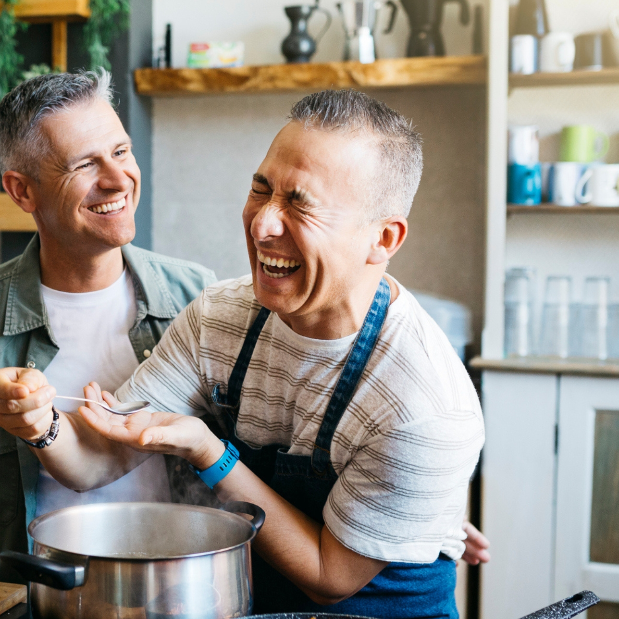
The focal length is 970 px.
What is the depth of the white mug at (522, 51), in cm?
281.6
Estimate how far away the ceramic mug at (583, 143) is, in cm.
292.8
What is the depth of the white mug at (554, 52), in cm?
281.2
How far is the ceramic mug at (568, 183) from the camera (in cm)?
286.9
